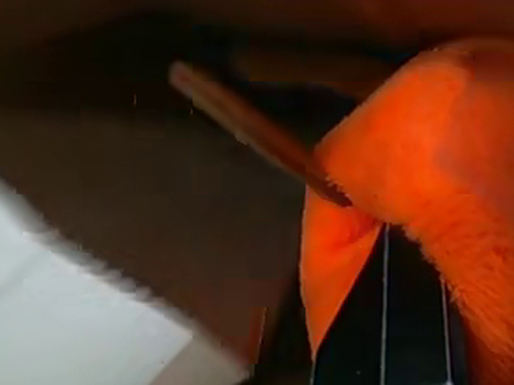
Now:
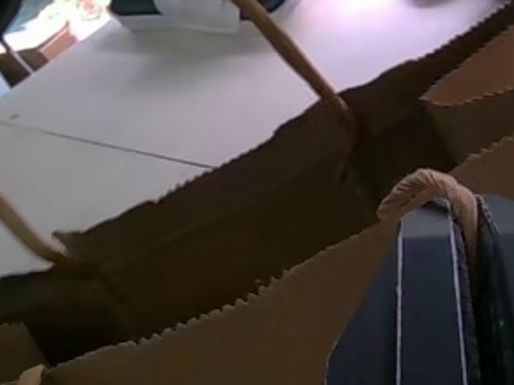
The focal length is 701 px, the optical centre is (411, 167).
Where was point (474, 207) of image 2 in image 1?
on the gripper
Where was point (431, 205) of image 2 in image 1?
on the gripper
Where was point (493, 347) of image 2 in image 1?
on the gripper
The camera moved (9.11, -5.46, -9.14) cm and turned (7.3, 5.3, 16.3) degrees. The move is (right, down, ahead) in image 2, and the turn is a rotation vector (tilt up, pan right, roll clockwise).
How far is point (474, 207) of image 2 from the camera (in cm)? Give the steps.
Same point in image 1: it moves with the camera, so can't triangulate
Estimated depth ≈ 9.5 cm
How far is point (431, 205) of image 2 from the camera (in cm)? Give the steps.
Same point in image 1: it moves with the camera, so can't triangulate
Estimated depth ≈ 9.5 cm
